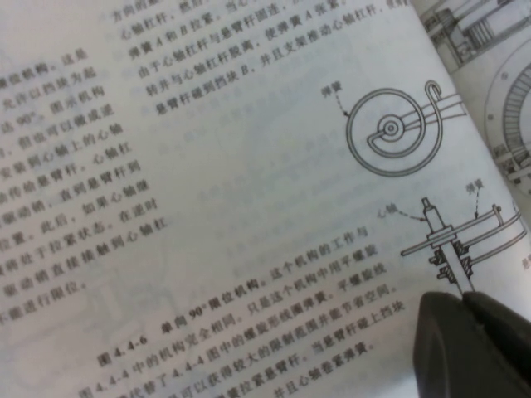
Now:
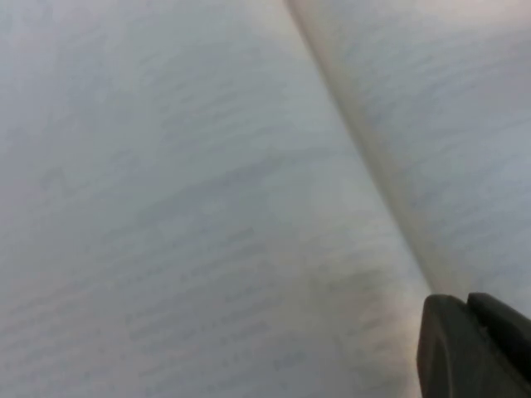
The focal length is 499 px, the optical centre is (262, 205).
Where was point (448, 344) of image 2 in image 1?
on the gripper
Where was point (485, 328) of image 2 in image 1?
on the gripper
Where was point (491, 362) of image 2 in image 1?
on the gripper
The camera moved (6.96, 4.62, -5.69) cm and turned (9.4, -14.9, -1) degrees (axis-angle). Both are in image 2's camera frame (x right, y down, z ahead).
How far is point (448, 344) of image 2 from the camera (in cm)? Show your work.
Match in image 1: it moves with the camera, so can't triangulate
Depth ≈ 8.8 cm
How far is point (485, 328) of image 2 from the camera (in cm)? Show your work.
Match in image 1: it moves with the camera, so can't triangulate
Depth ≈ 9.4 cm
